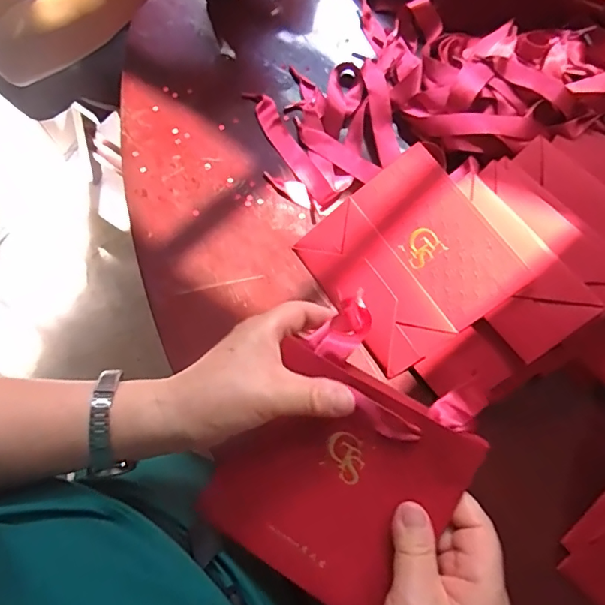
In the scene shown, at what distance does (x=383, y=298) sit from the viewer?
0.424 m

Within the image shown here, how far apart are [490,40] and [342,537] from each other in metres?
0.461

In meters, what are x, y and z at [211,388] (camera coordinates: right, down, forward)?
(-0.054, 0.049, 0.299)

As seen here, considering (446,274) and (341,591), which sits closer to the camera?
(341,591)

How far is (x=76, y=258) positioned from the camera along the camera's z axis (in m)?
1.491

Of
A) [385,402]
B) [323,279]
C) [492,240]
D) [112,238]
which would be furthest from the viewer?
[112,238]

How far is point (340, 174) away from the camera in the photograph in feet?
1.518

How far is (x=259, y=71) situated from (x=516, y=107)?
24.7 centimetres

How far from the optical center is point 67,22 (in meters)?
0.430

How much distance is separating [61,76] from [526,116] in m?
0.604

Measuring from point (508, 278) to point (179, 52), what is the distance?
0.385 meters

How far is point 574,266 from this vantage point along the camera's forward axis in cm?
40.2

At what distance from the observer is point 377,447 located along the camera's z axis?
1.089ft

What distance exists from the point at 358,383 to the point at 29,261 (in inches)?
52.96

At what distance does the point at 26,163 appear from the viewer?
118.1 centimetres

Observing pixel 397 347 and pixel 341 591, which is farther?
pixel 397 347

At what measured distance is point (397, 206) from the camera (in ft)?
1.361

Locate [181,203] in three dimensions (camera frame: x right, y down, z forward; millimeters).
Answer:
(-113, -92, 449)

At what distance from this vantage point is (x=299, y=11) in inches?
24.87

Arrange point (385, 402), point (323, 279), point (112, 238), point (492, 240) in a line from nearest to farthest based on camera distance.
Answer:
point (385, 402)
point (492, 240)
point (323, 279)
point (112, 238)

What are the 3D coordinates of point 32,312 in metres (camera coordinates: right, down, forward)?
(-0.809, 0.028, 1.446)

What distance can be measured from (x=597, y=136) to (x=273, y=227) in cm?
31.6

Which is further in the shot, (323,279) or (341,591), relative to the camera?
(323,279)
